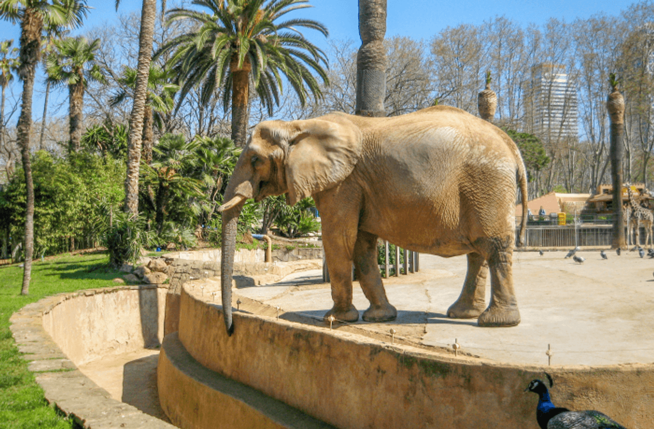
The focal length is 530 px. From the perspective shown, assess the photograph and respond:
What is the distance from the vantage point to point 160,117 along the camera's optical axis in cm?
2884

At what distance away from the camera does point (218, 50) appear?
818 inches

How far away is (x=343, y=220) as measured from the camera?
20.4 ft

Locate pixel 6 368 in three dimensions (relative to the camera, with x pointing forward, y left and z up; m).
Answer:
(6.16, 3.73, -1.79)

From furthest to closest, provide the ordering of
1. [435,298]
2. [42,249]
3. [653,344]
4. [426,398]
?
[42,249] > [435,298] > [653,344] > [426,398]

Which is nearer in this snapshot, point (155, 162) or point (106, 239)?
point (106, 239)

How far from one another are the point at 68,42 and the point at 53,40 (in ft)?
27.3

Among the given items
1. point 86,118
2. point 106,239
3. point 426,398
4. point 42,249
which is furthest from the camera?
point 86,118

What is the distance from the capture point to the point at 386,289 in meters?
9.59

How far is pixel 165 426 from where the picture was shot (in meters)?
4.34

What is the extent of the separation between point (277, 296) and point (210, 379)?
2831 mm

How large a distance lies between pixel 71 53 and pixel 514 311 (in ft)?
81.2

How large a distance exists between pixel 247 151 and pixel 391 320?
2.73 metres

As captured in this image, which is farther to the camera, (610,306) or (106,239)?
(106,239)

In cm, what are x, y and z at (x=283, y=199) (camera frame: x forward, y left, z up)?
(2519, 208, 71)

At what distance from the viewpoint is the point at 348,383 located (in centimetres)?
472

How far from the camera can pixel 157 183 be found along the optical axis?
19.0m

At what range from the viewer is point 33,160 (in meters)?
20.6

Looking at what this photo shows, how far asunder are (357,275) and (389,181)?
146 cm

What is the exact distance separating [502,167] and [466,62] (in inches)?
1585

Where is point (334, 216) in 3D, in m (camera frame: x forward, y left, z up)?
(6.25, -0.09, -0.03)

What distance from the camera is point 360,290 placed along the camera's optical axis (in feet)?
32.0

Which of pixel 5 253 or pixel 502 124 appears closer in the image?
pixel 5 253
